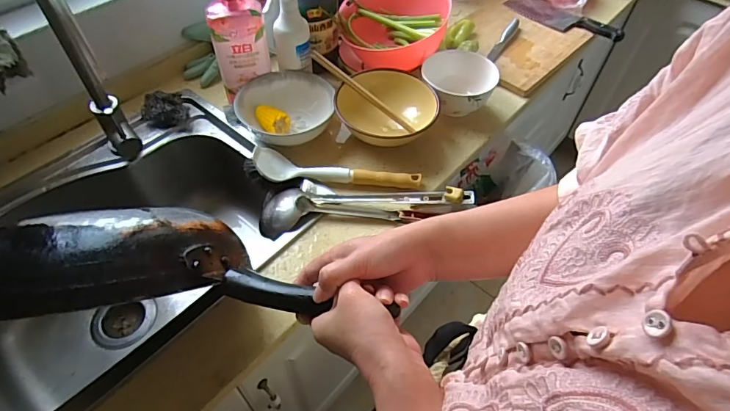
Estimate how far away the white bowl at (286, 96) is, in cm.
79.6
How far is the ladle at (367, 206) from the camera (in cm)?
71.7
